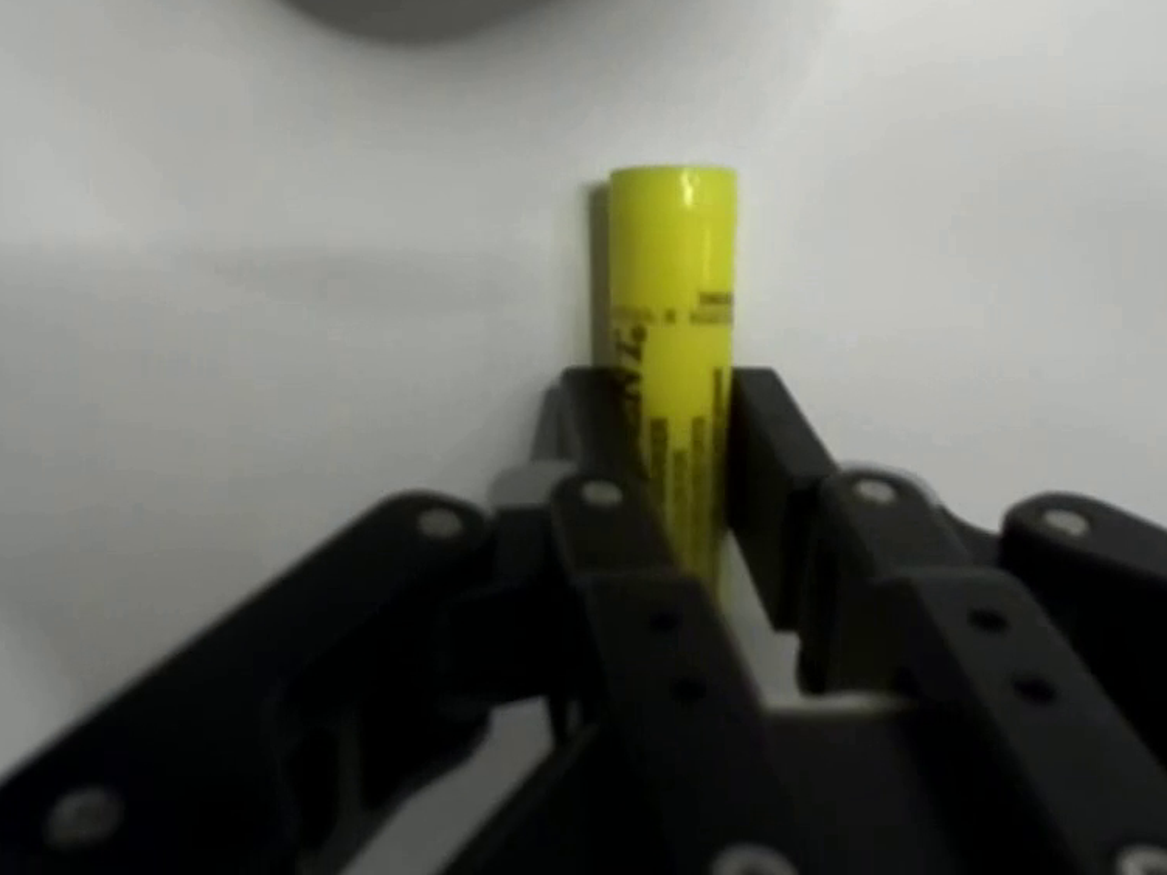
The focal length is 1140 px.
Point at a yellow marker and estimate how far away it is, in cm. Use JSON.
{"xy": [669, 197], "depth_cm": 15.5}
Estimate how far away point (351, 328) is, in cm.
17.1
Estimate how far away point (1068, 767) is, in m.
0.078
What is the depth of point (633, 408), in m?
0.158
